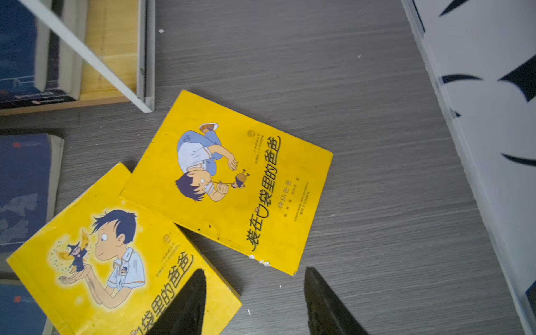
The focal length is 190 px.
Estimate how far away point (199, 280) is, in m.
0.086
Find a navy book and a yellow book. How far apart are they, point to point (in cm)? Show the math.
Navy book: at (38, 185), depth ≈ 22.8 cm
Yellow book: at (224, 175), depth ≈ 22.5 cm
Gap across the image ≈ 22.7 cm
Depth gap = 22.8 - 22.5 = 0.3 cm
Total distance = √(gap across the image² + depth gap²) = √(22.7² + 0.3²) = 22.7 cm
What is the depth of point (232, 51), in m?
0.288
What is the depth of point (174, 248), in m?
0.207
